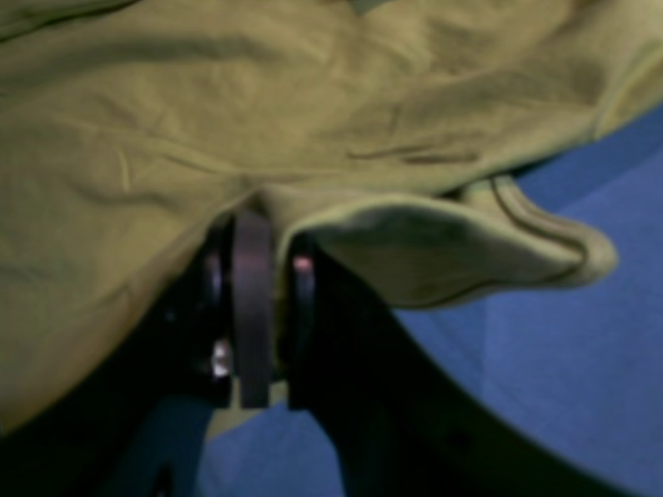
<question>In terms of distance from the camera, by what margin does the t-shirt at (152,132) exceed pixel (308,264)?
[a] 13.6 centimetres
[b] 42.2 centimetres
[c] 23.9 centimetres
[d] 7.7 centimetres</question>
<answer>a</answer>
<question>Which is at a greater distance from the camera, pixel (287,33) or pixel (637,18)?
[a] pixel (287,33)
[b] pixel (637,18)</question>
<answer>a</answer>
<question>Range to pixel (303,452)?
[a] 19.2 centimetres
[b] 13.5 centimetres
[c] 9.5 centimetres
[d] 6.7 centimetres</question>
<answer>a</answer>
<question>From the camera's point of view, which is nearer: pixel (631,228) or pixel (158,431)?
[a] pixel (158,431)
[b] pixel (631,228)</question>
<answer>a</answer>
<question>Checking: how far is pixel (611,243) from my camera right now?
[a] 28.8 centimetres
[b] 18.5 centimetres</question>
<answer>b</answer>
